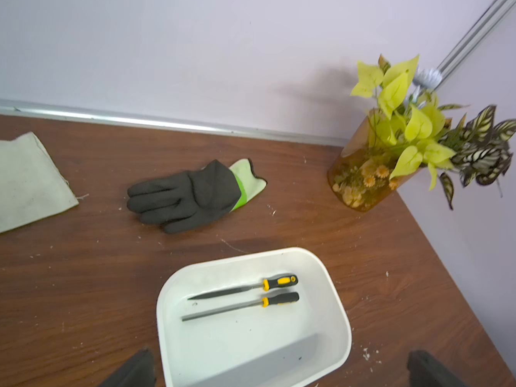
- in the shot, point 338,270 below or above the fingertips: above
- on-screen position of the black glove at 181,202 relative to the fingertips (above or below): above
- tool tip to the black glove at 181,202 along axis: 31 cm
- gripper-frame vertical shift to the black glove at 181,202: 9 cm down
